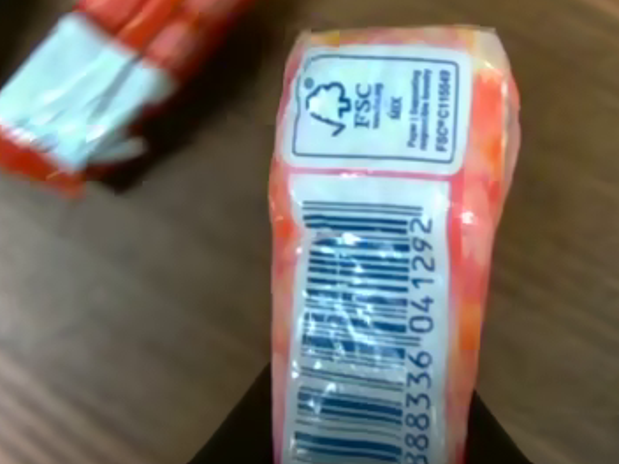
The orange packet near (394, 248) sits 4 centimeters from the gripper's fingertips.
